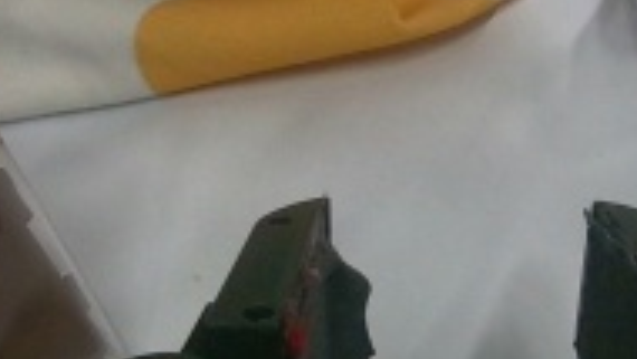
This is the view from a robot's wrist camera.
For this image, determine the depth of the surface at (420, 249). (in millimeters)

141 mm or so.

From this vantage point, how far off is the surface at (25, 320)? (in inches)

It's about 4.1 in away.

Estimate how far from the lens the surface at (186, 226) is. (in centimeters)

The surface at (186, 226) sits about 15.1 cm away.

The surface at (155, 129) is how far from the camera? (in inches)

Roughly 6.7 in.

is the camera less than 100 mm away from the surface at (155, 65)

No.

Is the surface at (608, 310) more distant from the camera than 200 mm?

No.

